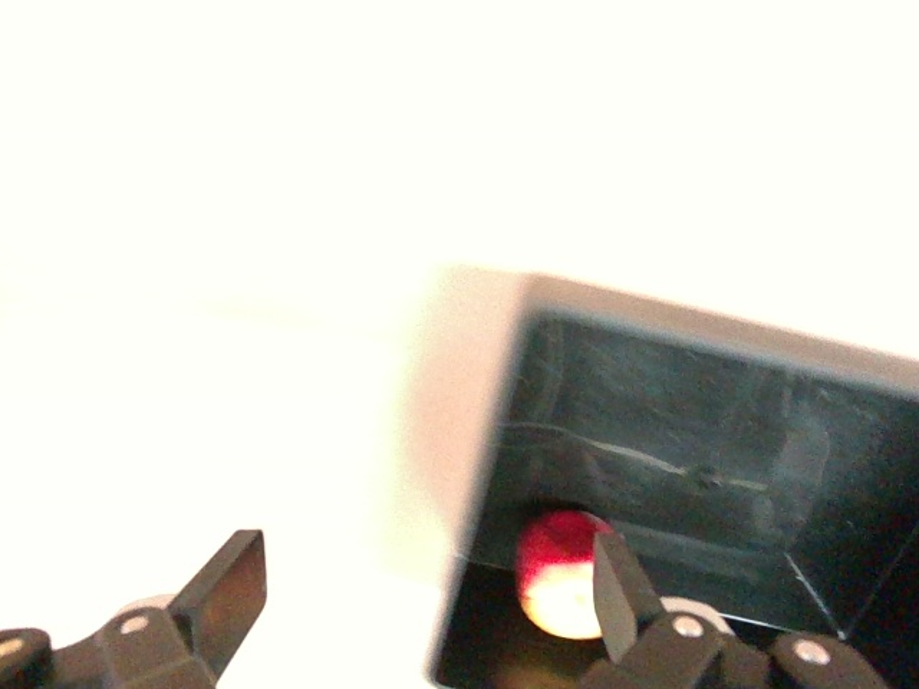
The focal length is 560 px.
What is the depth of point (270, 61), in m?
0.303
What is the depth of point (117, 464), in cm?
40.9
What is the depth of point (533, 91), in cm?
29.9
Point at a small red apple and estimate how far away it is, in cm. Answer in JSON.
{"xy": [556, 541], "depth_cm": 35.7}
